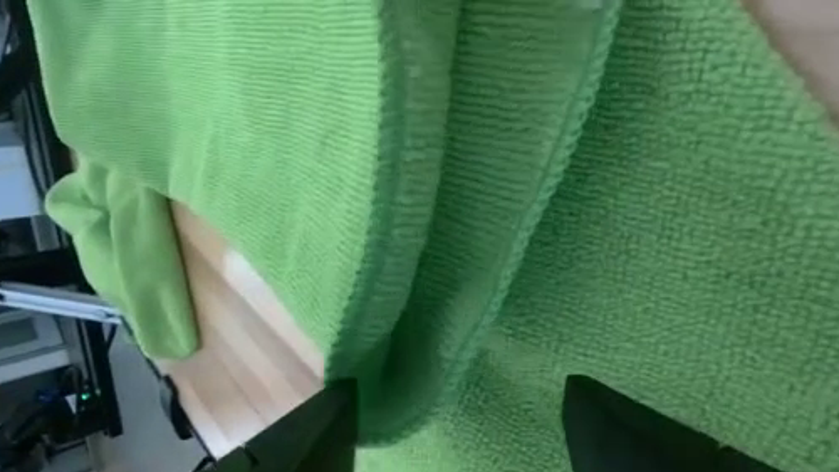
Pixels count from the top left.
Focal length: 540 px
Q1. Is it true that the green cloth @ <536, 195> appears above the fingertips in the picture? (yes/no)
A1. Yes.

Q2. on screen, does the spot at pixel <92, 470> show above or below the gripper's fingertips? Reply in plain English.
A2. The spot at pixel <92, 470> appears below the gripper's fingertips in the shot.

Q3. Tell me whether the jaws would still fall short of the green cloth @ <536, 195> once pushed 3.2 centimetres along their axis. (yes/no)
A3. no

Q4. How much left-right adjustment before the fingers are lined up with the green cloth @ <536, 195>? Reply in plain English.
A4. I need to move sideways to line up with the green cloth @ <536, 195>, and the move is 0.6 inches right.

